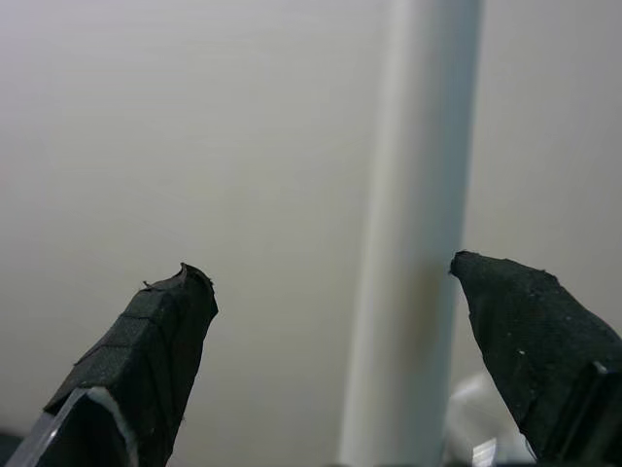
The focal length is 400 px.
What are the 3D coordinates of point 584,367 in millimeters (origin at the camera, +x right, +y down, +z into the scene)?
(42, 21, 62)

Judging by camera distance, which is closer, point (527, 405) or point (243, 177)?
point (527, 405)

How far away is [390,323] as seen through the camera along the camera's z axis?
11.0cm

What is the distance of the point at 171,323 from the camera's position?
0.078 metres

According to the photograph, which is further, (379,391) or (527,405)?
(379,391)

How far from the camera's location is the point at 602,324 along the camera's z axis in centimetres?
6.8

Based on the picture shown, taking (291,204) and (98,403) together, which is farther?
(291,204)

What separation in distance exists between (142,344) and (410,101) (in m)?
0.090

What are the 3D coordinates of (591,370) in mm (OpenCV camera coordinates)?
(43, 21, 61)

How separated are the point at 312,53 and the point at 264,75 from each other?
2.48 inches

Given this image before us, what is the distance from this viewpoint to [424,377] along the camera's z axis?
4.25 inches

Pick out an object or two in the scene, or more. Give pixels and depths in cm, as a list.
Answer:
- leg (418, 243): 10.9 cm

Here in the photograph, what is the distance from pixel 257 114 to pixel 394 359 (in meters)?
0.433

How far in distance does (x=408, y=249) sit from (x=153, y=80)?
0.496 m

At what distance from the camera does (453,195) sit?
0.366ft

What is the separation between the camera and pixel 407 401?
0.106m

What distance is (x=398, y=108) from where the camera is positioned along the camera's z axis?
11.1 centimetres

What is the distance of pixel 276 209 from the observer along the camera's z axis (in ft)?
1.663
